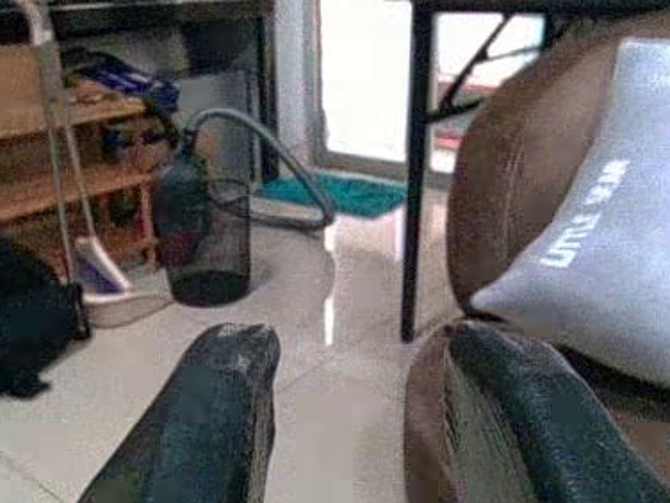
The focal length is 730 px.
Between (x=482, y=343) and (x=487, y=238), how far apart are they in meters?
0.730

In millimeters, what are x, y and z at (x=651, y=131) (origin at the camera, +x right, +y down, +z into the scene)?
(296, -112, 698)

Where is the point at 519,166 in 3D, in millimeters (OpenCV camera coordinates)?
(200, -91, 801)

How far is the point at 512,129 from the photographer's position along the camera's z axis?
0.818 metres

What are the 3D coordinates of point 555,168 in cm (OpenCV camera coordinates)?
(23.6, -8.8, 79.4)

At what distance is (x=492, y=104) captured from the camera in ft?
2.797

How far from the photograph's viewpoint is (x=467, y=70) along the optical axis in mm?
1413

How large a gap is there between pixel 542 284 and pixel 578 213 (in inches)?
3.56

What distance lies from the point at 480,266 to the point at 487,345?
73.8 cm

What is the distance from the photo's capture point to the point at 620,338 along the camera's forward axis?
58.5 cm

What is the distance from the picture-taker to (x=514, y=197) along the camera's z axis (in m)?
0.796

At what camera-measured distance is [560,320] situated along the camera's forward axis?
23.87 inches

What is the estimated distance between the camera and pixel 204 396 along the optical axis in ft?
0.247

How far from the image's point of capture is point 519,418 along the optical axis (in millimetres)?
74

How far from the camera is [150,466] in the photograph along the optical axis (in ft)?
0.214

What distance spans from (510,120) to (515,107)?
19 millimetres
